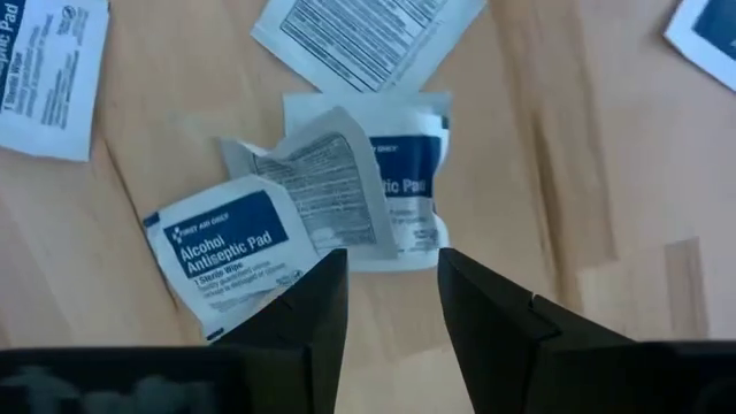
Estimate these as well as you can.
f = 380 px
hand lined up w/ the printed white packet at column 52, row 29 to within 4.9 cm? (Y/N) N
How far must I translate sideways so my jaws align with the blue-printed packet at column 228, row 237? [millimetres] 55 left
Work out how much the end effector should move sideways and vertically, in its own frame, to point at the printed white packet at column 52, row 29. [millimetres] 103 left, then 66 up
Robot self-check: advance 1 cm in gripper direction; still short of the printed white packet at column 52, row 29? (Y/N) Y
